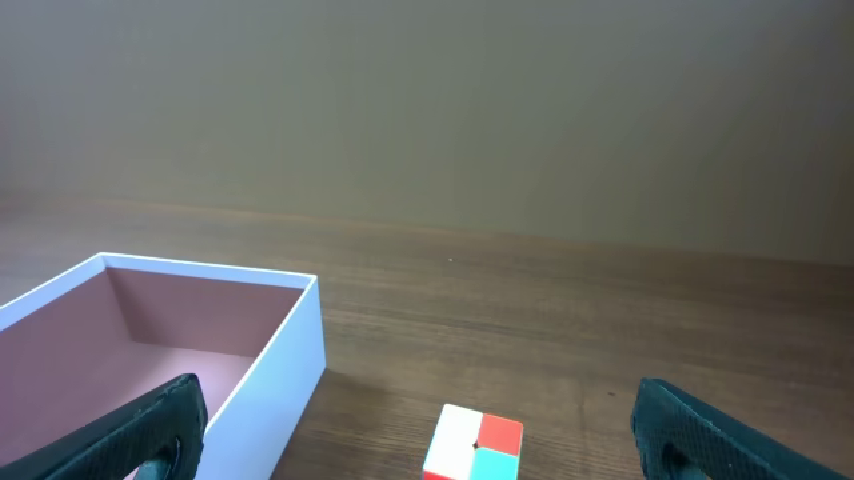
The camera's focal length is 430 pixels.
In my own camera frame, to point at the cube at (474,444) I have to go down.
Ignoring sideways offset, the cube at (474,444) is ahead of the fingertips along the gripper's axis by 106 millimetres.
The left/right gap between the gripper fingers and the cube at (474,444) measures 29 millimetres to the right.
